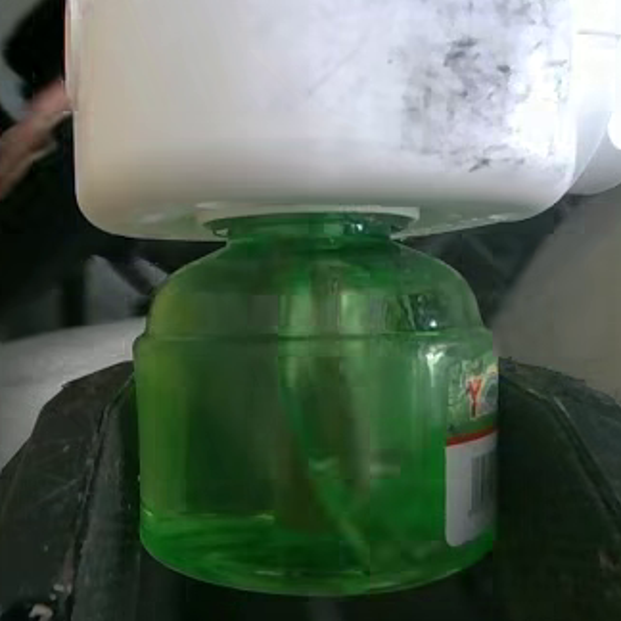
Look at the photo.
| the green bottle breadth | 4 cm |
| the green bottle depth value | 8 cm |
